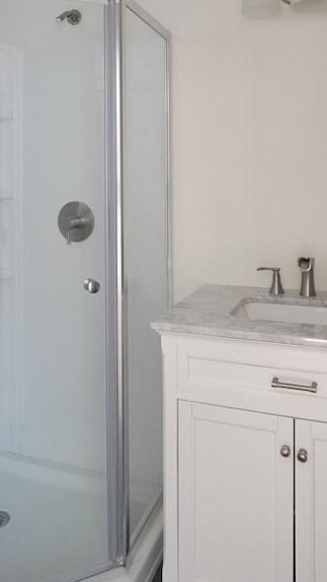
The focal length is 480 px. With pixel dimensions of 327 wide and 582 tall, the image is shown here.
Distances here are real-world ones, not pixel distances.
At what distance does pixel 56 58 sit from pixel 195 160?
0.69 m

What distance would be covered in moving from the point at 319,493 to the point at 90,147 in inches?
48.2

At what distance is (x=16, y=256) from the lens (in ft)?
6.33

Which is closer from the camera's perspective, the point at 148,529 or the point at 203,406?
the point at 203,406

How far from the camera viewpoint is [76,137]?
5.47 feet

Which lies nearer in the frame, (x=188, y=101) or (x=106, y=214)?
(x=106, y=214)

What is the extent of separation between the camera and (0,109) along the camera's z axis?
1.69 metres

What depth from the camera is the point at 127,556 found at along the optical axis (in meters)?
1.75

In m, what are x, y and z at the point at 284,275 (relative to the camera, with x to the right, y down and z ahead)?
(0.47, -0.07, 1.88)

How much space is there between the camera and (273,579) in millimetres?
1471

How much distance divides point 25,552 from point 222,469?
2.53 ft

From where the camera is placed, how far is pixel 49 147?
175cm

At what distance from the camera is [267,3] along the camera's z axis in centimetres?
155

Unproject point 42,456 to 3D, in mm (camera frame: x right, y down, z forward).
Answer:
(-497, 643, 2142)

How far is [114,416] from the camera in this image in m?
1.70

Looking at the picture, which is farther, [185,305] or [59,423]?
[59,423]

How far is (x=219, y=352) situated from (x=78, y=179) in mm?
791

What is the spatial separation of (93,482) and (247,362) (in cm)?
90

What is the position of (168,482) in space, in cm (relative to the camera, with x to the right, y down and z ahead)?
(1, 53, 154)

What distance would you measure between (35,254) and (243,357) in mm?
976

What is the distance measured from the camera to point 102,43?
1.44 meters
